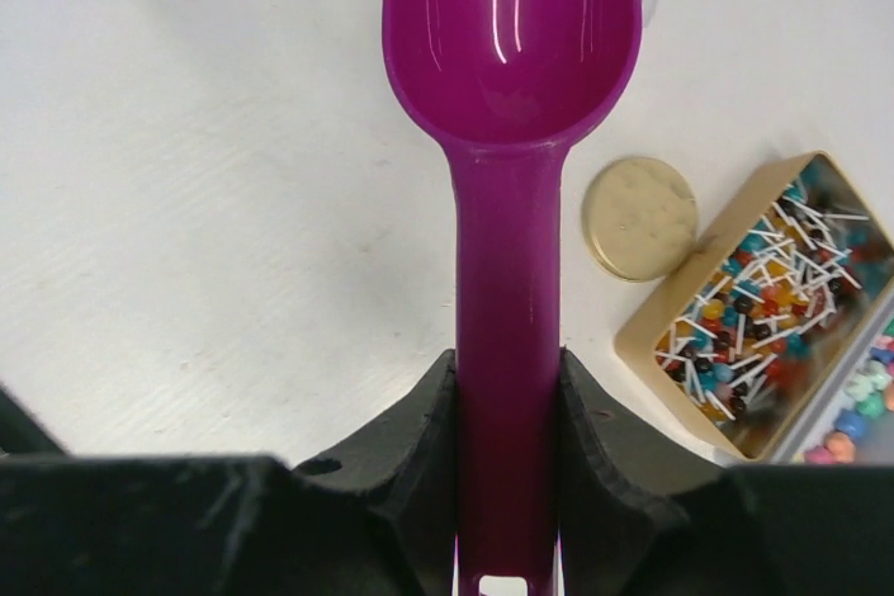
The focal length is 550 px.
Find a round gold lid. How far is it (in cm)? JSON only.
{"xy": [638, 208], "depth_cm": 36.6}
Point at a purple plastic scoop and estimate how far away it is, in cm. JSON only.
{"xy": [511, 57], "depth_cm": 12.6}
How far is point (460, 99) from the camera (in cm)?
12.2
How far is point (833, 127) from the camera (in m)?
0.425
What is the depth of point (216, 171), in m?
0.302
